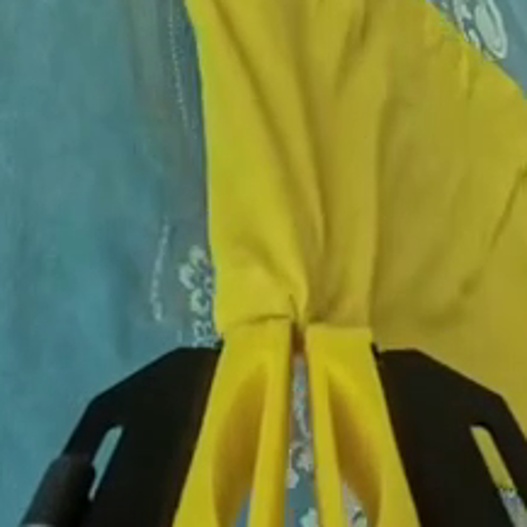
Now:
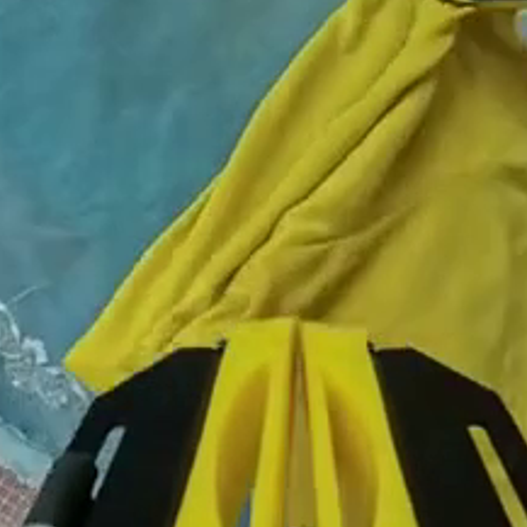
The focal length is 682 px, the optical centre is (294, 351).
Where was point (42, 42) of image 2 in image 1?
out of view
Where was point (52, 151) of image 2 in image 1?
out of view
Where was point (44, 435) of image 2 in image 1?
out of view
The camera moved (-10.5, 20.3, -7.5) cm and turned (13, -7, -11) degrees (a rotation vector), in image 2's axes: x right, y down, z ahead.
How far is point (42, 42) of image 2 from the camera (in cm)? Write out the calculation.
Match in image 1: out of view, so can't triangulate
Estimated depth ≈ 28.8 cm
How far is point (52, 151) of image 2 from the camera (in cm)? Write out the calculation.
Match in image 1: out of view, so can't triangulate
Estimated depth ≈ 29.8 cm
